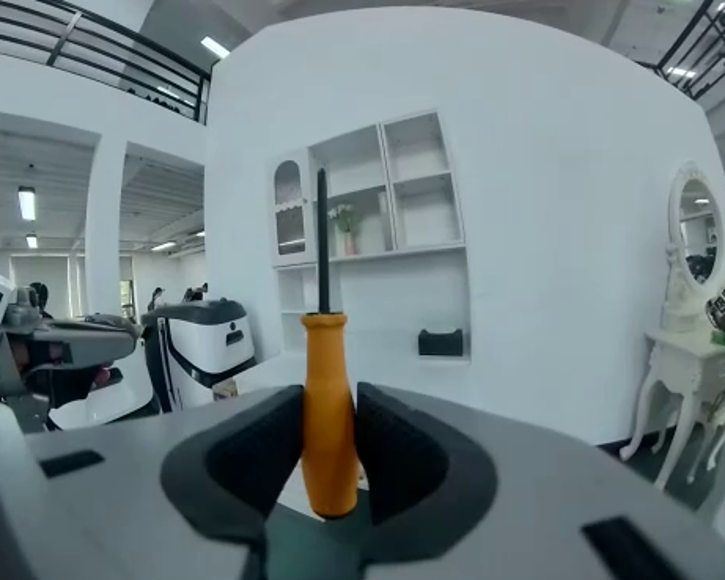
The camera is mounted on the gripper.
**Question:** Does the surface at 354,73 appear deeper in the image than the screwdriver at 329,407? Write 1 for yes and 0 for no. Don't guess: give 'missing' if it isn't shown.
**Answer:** 1

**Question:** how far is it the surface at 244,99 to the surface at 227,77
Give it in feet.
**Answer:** 1.9 ft

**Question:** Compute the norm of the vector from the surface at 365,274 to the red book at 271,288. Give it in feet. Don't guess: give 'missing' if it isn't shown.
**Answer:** missing

